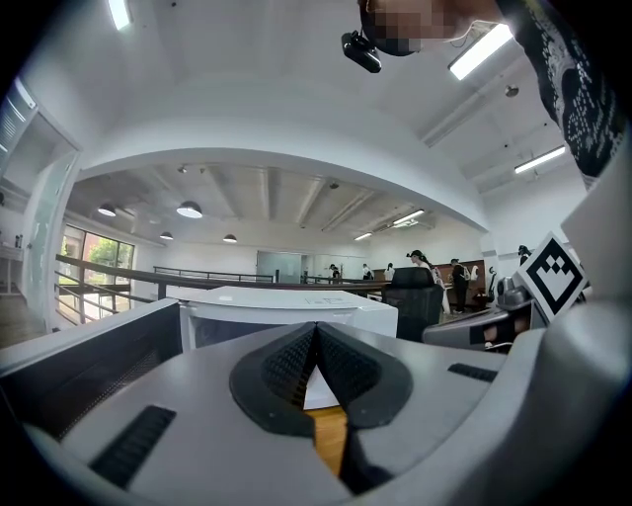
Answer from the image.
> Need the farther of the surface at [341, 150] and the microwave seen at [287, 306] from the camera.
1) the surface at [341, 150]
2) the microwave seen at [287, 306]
1)
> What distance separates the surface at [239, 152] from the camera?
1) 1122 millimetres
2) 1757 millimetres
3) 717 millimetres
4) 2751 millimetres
1)
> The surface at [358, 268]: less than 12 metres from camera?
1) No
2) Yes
2)
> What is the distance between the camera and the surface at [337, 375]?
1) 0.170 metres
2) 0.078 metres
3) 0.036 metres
2)
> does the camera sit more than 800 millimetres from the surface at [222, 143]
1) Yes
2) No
1)
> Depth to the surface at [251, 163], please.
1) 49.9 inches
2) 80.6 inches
1)
